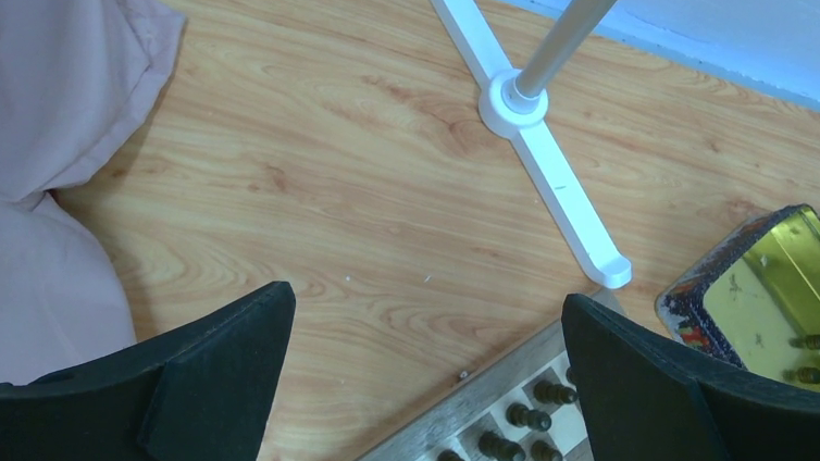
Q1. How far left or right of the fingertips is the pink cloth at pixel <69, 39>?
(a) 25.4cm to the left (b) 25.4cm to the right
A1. (a) 25.4cm to the left

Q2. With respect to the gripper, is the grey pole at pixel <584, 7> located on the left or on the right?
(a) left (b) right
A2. (b) right

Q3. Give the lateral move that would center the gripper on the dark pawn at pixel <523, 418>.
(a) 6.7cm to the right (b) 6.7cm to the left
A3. (a) 6.7cm to the right

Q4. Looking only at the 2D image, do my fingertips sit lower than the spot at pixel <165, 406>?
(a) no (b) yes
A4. (a) no

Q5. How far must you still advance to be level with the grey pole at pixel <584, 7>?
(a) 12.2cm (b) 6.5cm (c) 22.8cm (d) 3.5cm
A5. (c) 22.8cm

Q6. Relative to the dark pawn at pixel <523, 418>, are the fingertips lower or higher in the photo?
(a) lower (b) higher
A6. (b) higher

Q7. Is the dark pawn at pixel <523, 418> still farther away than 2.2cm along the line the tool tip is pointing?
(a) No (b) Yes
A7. (b) Yes

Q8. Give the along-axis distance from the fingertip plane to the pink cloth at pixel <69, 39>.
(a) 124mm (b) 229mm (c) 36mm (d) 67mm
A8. (b) 229mm

